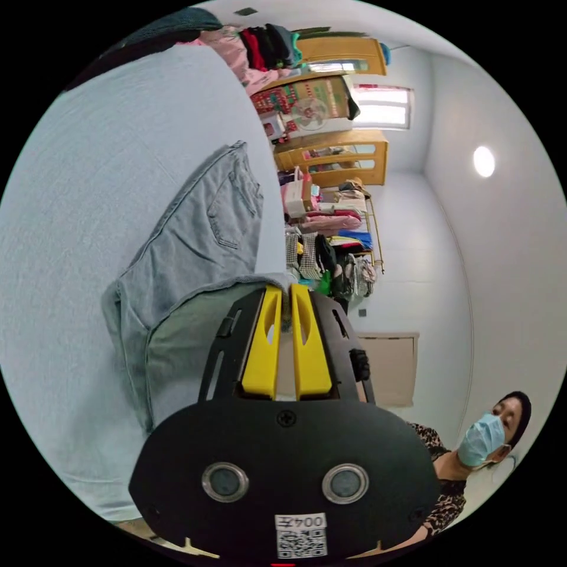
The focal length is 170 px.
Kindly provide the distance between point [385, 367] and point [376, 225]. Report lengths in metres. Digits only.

2.01

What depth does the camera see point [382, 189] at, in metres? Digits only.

2.43

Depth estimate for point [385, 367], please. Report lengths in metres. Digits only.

1.73

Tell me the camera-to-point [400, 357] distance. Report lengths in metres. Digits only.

1.70

